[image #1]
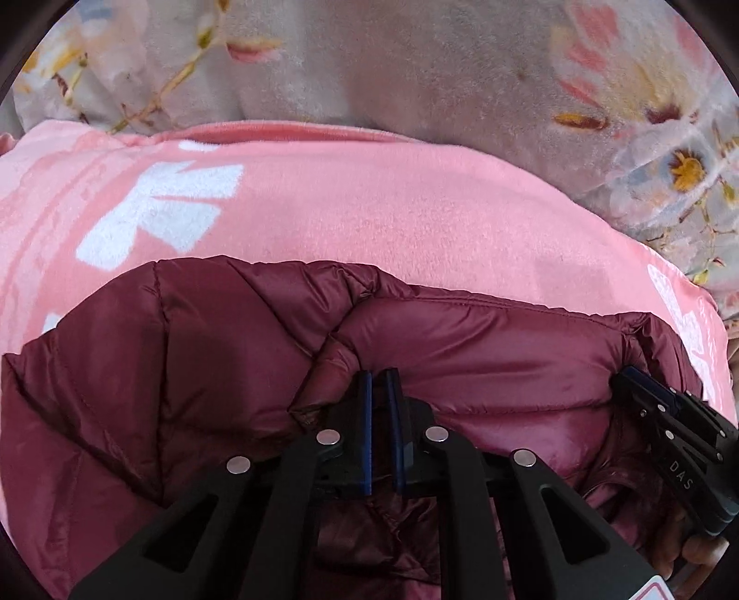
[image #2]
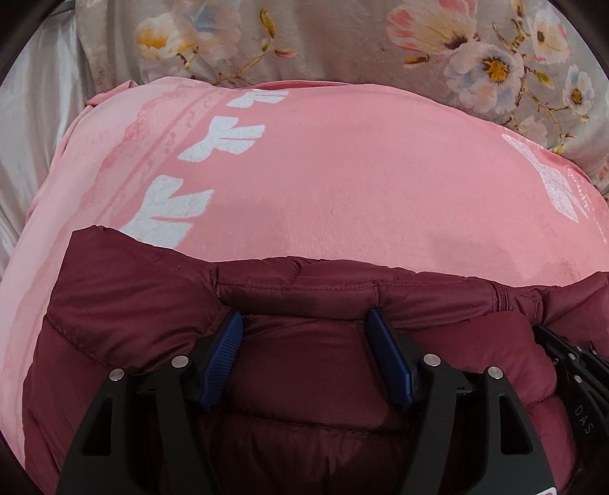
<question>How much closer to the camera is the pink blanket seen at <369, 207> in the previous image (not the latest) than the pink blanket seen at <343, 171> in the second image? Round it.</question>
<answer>7 centimeters</answer>
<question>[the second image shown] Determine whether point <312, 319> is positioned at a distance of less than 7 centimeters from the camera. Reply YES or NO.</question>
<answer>NO</answer>
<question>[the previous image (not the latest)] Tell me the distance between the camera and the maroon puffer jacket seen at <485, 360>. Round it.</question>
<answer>11 centimeters</answer>
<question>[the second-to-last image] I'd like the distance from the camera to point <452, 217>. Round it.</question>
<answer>16 centimeters</answer>
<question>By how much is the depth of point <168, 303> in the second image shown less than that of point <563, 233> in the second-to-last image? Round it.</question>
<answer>8 centimeters</answer>
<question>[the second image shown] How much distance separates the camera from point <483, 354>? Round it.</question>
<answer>8 centimeters</answer>
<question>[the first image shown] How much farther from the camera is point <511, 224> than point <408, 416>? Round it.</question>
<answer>8 centimeters</answer>
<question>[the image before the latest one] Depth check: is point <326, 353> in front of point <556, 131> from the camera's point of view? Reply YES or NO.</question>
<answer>YES</answer>
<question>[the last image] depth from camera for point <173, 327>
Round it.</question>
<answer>9 centimeters</answer>
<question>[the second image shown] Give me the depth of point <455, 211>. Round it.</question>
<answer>19 centimeters</answer>
